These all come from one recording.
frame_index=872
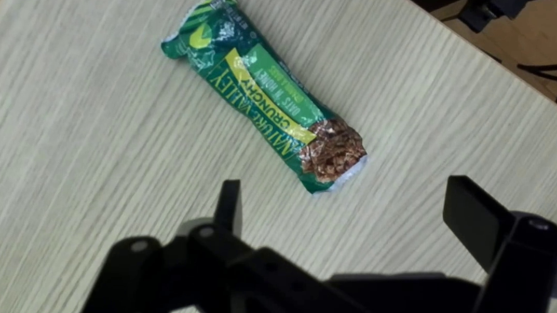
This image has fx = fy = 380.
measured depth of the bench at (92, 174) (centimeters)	23
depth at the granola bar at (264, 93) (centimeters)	20
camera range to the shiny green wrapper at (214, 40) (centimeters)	20
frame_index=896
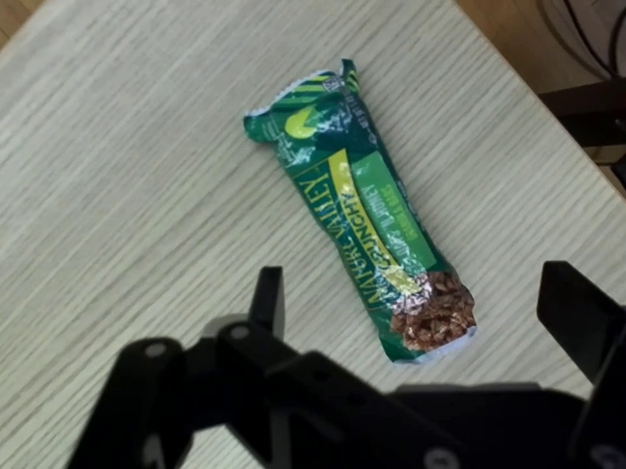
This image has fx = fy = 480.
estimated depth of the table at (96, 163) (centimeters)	21
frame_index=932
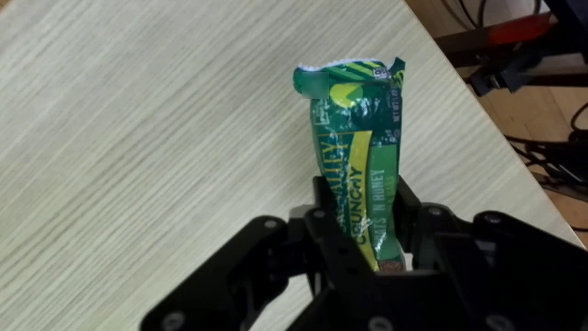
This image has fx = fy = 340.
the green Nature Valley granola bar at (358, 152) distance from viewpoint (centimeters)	14
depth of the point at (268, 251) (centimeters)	12
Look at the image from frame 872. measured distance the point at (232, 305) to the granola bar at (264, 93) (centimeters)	13
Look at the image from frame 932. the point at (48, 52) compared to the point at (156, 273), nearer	point at (48, 52)
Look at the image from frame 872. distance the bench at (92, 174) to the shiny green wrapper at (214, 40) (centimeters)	11
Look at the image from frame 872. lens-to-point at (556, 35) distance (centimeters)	99
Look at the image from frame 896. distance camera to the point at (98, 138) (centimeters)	20
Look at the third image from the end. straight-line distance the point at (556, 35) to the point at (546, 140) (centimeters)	96
